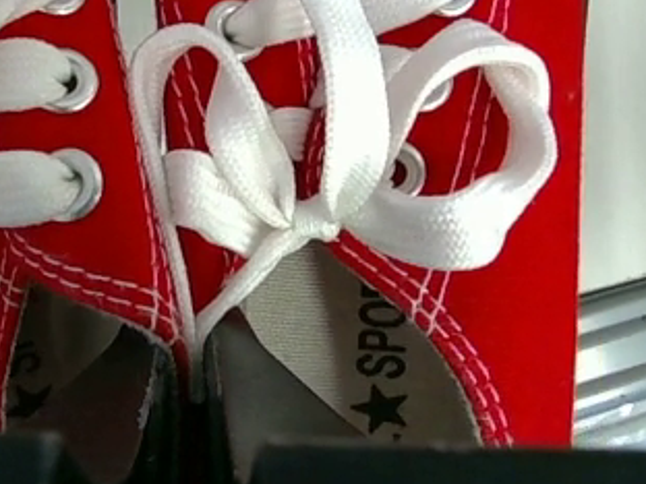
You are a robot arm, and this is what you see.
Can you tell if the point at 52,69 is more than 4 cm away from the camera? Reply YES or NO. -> YES.
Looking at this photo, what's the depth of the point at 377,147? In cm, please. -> 10.7 cm.
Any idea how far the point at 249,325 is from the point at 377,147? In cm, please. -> 3.2 cm.
